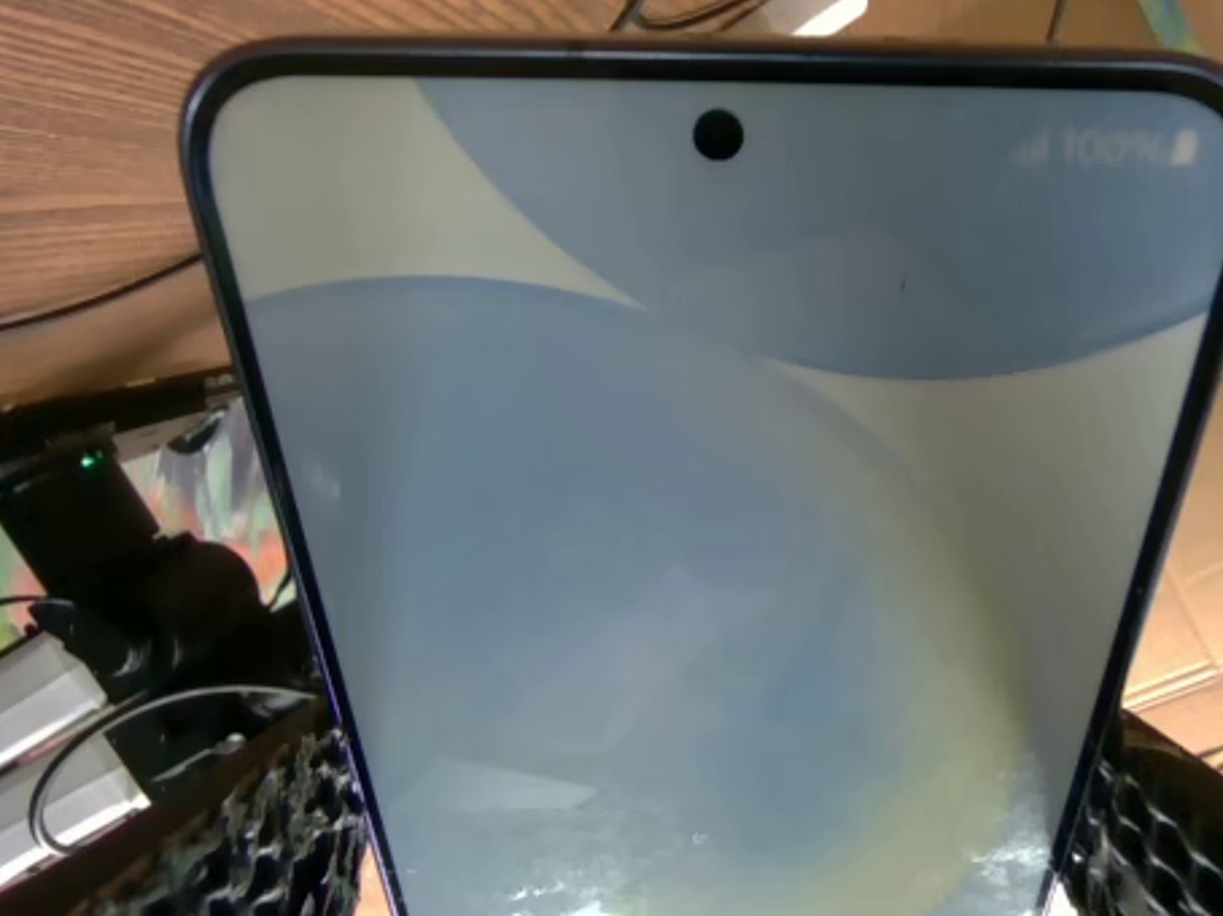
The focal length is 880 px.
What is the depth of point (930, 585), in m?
0.076
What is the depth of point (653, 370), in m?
0.067
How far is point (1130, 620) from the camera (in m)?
0.077
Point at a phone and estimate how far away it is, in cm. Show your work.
Location: (728, 327)
Edge pixels: (270, 478), (1183, 478)
Size in pixels = 1183 - 270 = 913 px
Real size ~ 7.4 cm
Distance = focal length * real size / size in pixels = 880 * 7.4 / 913 = 7.1 cm
